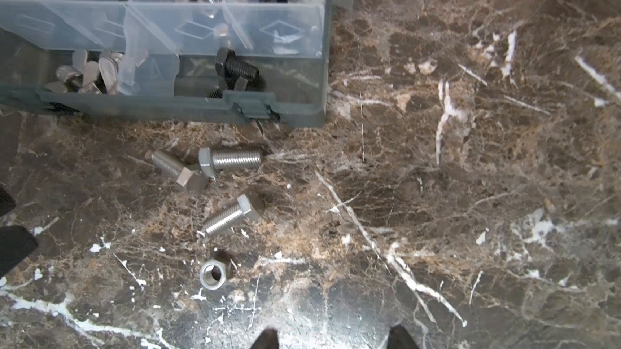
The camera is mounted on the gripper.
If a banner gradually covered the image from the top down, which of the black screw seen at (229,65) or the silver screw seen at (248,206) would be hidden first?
the black screw
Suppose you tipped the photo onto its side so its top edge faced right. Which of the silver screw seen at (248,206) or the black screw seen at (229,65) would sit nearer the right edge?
the black screw
